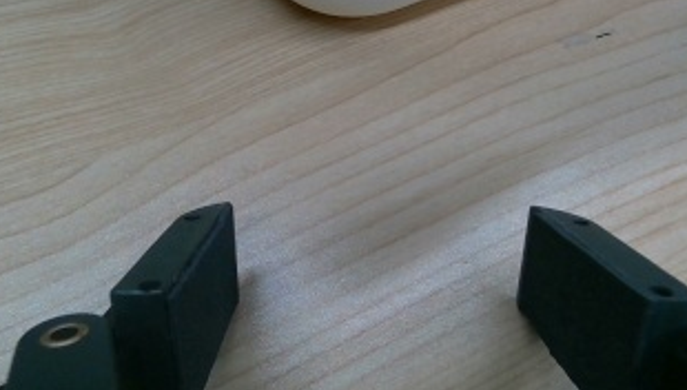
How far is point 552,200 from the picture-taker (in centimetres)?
12.1

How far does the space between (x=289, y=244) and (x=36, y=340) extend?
0.195 ft

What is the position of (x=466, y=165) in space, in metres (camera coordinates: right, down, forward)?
(0.032, -0.008, 0.126)

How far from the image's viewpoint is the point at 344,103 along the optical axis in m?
0.136

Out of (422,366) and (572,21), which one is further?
(572,21)

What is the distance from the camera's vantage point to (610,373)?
0.067m

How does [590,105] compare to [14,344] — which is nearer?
[14,344]

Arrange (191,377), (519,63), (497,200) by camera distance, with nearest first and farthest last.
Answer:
(191,377), (497,200), (519,63)

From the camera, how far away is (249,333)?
0.334ft

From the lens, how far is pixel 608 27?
0.155 metres

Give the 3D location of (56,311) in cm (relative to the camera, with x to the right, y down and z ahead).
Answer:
(-6.3, 2.6, 10.3)

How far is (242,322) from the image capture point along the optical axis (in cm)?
10.3

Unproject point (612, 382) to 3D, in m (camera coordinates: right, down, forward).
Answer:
(0.038, 0.026, 0.067)

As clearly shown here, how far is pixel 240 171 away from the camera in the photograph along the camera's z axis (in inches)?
4.86

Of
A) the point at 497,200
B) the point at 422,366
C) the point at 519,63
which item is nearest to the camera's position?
the point at 422,366

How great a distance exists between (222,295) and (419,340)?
44mm

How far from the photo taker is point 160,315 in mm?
64

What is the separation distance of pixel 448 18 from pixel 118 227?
0.116 m

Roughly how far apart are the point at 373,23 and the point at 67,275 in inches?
4.42

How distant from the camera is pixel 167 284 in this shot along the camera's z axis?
6.5 cm

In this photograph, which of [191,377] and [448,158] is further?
[448,158]

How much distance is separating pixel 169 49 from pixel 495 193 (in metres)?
0.103

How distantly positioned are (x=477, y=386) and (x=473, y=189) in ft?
0.157
